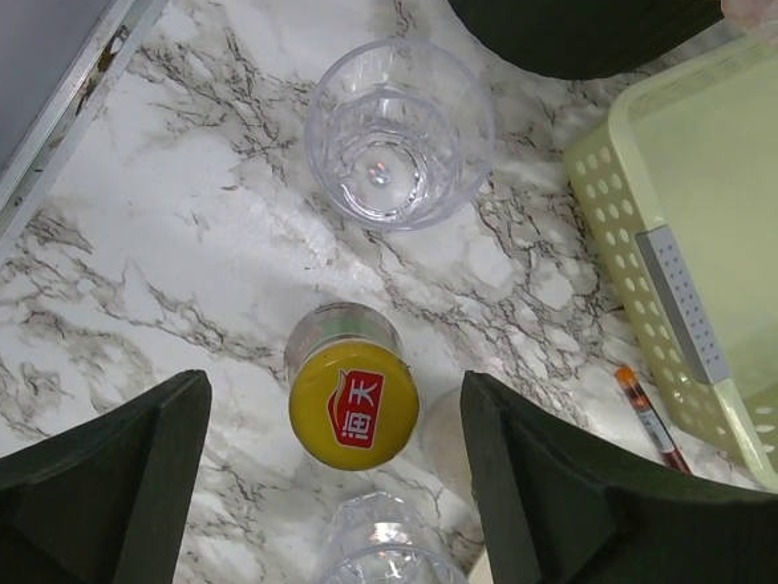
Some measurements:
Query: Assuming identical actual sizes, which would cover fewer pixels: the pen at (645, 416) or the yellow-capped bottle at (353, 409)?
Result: the pen
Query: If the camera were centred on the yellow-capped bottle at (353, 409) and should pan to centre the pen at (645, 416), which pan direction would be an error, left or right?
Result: left
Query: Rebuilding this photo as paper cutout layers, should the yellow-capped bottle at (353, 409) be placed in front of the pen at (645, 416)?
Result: yes
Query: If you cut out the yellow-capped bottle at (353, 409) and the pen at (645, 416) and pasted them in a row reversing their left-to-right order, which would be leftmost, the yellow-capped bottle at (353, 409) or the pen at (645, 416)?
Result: the pen
